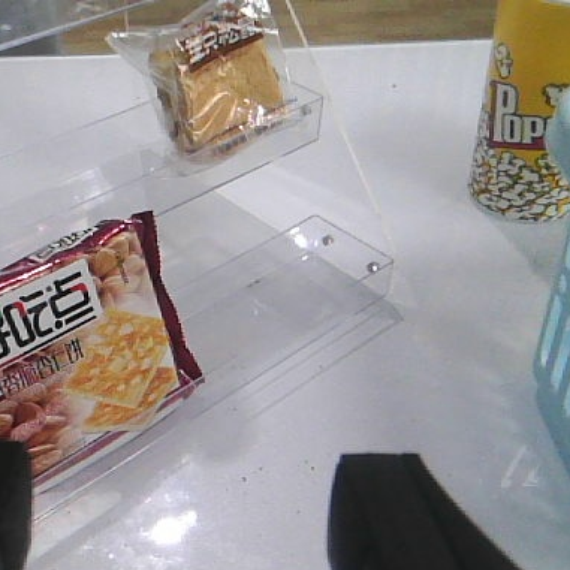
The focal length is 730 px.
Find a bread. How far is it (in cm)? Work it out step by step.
Position in the image: (223, 84)
Endpoints: (156, 96), (282, 53)
Size in pixels = sqrt((282 - 156)^2 + (96 - 53)^2) = 133 px
True size: about 8.7 cm
Distance = focal length * true size / size in pixels = 730 * 8.7 / 133 = 47.8 cm
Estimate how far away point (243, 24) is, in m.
0.46
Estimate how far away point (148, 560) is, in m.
0.39
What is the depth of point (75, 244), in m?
0.39
